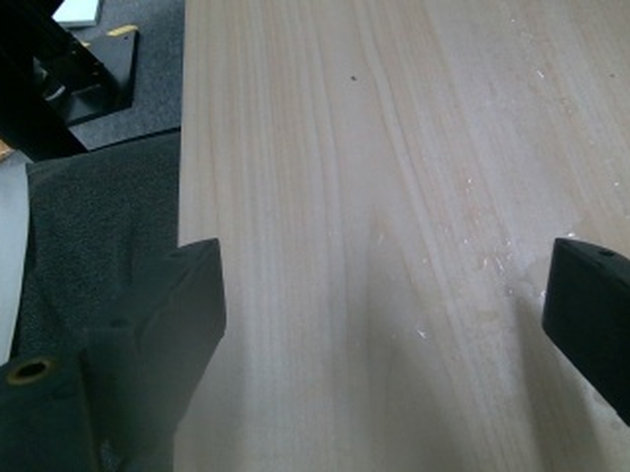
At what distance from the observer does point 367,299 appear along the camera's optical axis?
12.7 cm

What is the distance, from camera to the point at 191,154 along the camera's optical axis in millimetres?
171

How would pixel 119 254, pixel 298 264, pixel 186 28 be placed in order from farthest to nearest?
pixel 119 254 → pixel 186 28 → pixel 298 264

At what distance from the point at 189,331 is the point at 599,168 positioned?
121 mm

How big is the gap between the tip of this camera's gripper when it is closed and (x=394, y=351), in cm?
2.8

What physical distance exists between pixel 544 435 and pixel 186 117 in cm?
16.7

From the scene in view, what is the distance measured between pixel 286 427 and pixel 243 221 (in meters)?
0.07

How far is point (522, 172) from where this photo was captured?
0.418 ft

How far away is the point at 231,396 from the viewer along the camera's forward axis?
12.9cm

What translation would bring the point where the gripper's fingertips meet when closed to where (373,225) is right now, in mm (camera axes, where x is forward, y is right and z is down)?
(24, 2, -10)

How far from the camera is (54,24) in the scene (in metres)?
1.13

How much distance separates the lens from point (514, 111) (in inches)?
5.37

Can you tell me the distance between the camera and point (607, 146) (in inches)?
4.82

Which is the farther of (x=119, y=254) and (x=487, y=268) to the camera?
(x=119, y=254)

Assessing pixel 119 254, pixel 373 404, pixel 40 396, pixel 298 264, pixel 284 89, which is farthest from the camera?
pixel 119 254

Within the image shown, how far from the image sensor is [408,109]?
150 millimetres

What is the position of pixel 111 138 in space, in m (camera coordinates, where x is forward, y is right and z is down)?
(1.196, -0.549, -0.264)

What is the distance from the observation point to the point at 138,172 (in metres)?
0.25

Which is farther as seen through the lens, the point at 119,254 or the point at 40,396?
the point at 119,254

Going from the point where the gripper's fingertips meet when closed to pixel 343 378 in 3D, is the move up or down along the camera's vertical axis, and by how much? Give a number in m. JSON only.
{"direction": "down", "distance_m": 0.034}

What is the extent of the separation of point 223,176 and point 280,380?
7.8 centimetres

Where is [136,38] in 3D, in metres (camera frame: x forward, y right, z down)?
(1.322, -0.534, -0.597)

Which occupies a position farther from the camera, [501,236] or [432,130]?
[432,130]

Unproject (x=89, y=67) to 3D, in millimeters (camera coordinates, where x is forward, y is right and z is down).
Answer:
(1233, -626, -470)

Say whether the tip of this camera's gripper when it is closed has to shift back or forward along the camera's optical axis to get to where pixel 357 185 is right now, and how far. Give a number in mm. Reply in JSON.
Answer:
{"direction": "forward", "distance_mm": 32}

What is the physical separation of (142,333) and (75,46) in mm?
1387

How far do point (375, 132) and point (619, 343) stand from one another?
0.333ft
